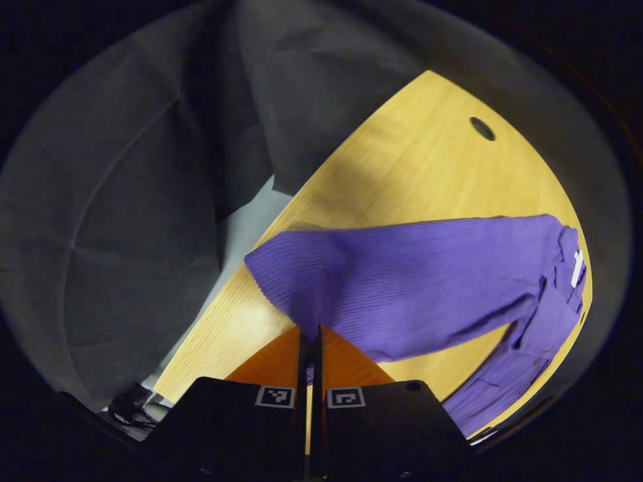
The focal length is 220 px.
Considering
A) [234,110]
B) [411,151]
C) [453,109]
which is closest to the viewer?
[411,151]

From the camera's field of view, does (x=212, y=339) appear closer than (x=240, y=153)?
Yes

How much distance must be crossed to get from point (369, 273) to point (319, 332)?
70 mm

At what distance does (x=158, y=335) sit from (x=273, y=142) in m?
0.808

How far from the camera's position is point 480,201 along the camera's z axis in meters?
0.211

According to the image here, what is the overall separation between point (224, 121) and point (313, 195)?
47.0cm

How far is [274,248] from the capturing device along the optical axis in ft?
0.507

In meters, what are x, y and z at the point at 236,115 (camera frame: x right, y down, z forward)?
(-0.224, -0.391, 0.455)

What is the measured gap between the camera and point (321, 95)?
0.445m

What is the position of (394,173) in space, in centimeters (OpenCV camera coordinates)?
(7.5, -7.8, 20.2)

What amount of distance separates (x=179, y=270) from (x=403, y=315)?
19.75 inches

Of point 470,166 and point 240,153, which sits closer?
point 470,166

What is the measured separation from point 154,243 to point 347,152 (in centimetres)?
39.3

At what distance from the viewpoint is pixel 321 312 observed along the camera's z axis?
0.155m

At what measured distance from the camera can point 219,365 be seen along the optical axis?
0.488 feet

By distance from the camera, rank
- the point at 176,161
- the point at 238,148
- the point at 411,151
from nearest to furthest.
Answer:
the point at 411,151, the point at 176,161, the point at 238,148

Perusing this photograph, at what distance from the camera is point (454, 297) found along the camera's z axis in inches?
6.96

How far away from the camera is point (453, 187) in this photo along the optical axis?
0.686 feet

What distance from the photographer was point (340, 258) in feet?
0.556

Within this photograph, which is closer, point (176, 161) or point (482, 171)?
point (482, 171)

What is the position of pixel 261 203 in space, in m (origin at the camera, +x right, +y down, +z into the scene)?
(-0.231, -0.165, 0.796)

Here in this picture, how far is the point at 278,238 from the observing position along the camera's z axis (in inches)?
6.17

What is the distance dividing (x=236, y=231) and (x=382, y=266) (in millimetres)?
692
